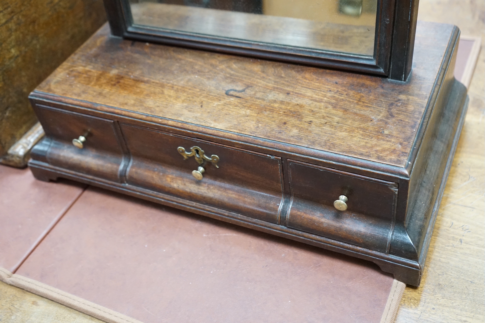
Q1. Guess how far the mahogany box base at (263, 141) is from the lens. (in centimetres)
A1. 74.4 cm

Q2. Along the viewing direction, how far away is the spot at (462, 194), in centimetres?
A2. 83.8 cm

Q3. What is the depth value of the small drawer at (215, 180), in centimetres?
A3. 81.6 cm

Q4. Please tell me the depth of the brass escutcheon plate at (198, 155) as seen from the camera. (in centimetres)
A4. 79.5 cm

Q5. please estimate depth for the spot at (262, 69)
(in centimetres)
A5. 82.9 cm

Q6. What is the depth value of the spot at (422, 68), in centimetres?
A6. 79.1 cm

Q7. I'd like the distance from the camera to the spot at (72, 78). (in centimetres)
A7. 85.6 cm

